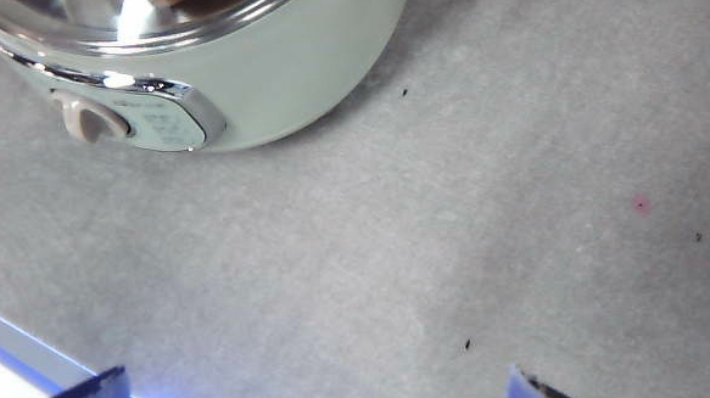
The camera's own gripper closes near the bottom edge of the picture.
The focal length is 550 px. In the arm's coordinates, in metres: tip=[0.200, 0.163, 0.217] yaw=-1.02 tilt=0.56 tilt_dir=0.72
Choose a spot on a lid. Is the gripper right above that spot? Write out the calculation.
Lid: at (105, 33)
Going straight down, the gripper lands at: (362, 377)
Error right in the image ≈ -0.104 m
Error up in the image ≈ 0.145 m
Image right, in the arm's axes = (cos(yaw), sin(yaw)) = (cos(-1.02), sin(-1.02)) = (0.523, -0.852)
Image up, in the arm's axes = (-sin(yaw), cos(yaw)) = (0.852, 0.523)
Move = error right × image right + error up × image up = -0.104 × (0.523, -0.852) + 0.145 × (0.852, 0.523) = (0.069, 0.164) m
New position = tip + move = (0.200, 0.163) + (0.069, 0.164) = (0.269, 0.327) m
Length of the move = √(0.069² + 0.164²) = 0.178 m
Lined up (within 0.02 m)? 0.178 ≥ 0.02, so no
